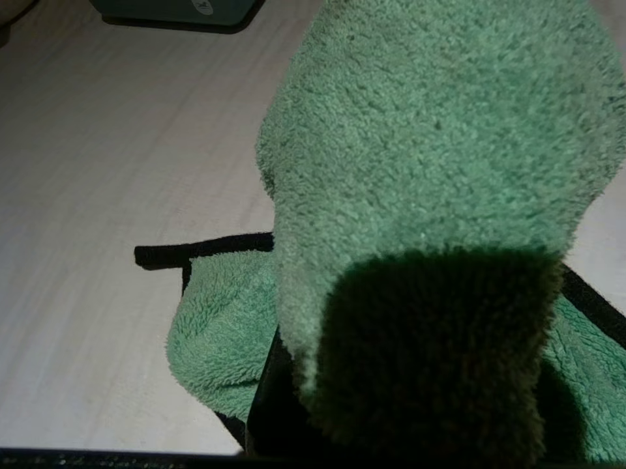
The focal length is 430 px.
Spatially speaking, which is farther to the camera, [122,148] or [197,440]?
[122,148]

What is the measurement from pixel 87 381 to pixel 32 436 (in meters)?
0.026

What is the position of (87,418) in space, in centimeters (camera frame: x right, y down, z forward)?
(-8.2, 6.7, 15.4)

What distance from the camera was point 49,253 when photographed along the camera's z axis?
0.199 m

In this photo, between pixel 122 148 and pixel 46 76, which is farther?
pixel 46 76

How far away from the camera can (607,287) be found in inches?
5.18

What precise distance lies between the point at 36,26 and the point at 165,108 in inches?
6.71

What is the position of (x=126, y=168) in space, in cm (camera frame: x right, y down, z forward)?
(-9.4, -3.3, 21.4)

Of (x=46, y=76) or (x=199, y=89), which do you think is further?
(x=46, y=76)

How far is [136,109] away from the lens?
235 millimetres

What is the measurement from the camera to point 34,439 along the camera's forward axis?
0.156 metres

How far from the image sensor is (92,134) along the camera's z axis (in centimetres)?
23.5

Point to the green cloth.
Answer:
(428, 169)

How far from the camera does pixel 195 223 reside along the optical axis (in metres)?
0.186

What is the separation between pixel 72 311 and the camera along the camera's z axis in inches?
7.08

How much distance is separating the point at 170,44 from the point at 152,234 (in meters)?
0.135

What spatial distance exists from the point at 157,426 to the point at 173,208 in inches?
3.62

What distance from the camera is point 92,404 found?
0.514 ft
